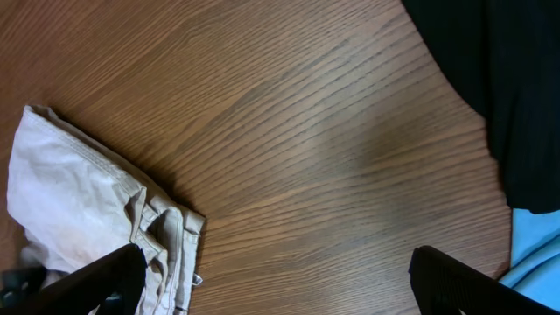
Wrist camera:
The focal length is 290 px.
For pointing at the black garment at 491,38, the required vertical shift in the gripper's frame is up.
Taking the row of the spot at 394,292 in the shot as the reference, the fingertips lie above it.
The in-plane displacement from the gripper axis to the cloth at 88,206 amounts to 22 cm left and 12 cm down.
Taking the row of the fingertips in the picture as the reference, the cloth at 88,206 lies above it.
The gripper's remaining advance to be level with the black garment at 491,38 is 17 cm.
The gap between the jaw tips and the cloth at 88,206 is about 33 cm.
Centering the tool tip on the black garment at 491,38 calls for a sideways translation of 17 cm right.
